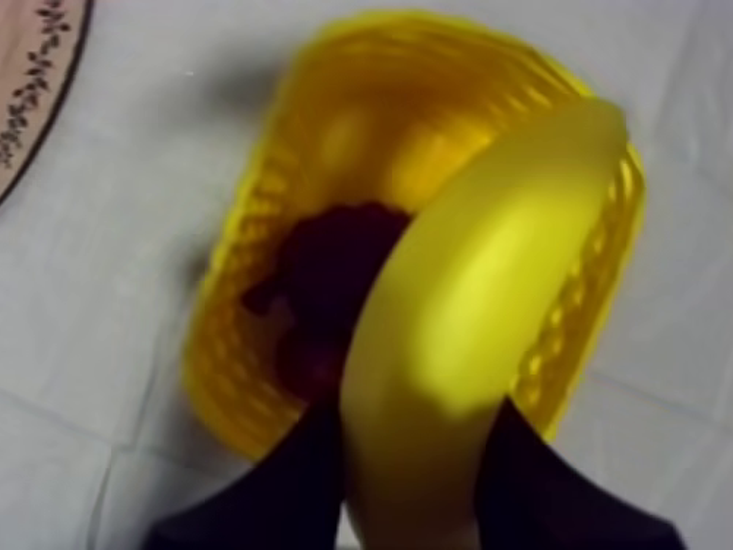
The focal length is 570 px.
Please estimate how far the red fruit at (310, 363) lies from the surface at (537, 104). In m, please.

Looks like 0.174 m.

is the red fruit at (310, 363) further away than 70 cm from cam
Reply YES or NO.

NO

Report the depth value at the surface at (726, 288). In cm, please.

It's about 37.4 cm away.

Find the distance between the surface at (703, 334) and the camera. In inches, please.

It's about 14.8 in away.

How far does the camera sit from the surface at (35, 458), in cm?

Looks like 31.8 cm.

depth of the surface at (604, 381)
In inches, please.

Around 14.5 in.

